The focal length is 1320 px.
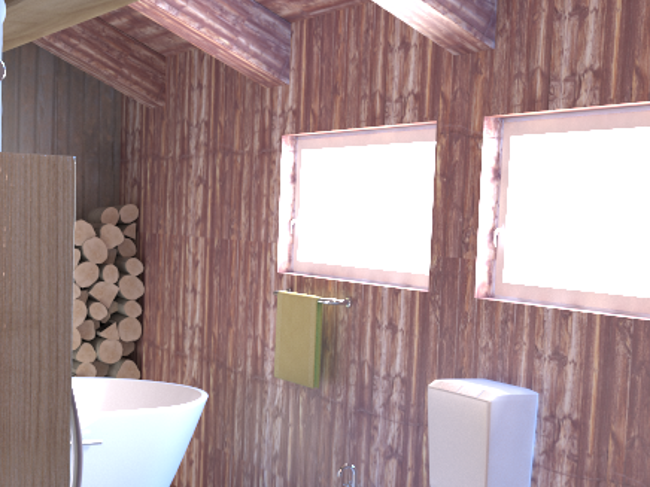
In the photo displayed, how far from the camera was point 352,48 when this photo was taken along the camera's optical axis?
202 inches

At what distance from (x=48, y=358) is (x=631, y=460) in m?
2.11

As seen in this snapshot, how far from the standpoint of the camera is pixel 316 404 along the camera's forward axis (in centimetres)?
532

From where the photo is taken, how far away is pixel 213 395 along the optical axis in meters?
6.31

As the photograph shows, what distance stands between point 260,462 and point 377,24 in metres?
2.02

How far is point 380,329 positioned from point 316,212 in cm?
104

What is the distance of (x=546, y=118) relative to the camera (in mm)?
4126

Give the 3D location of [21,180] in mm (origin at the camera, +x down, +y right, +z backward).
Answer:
(-88, -434, -1905)

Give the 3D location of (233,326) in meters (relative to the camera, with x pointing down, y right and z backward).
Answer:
(0.39, -0.43, -6.12)

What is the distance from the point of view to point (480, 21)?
4.24 m

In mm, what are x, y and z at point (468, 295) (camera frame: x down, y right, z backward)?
(173, 472, -4342)

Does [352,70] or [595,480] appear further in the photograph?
[352,70]

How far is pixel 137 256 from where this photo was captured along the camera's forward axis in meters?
7.36

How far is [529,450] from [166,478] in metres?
1.79

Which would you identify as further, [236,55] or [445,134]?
[236,55]

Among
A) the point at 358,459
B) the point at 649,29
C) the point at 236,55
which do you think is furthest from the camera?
the point at 236,55

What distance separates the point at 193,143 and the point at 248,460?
5.45 feet

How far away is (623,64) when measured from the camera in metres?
3.69

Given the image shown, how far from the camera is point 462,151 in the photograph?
14.5ft

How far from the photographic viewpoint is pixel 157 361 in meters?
7.05

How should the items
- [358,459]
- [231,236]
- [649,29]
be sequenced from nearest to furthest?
[649,29] → [358,459] → [231,236]

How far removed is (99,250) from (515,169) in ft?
11.1

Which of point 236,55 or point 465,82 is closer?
point 465,82
